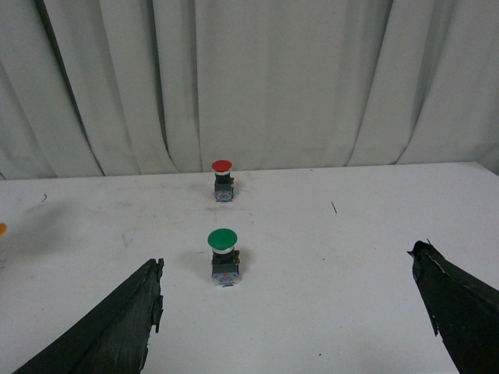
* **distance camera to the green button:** 399mm
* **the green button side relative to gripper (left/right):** left
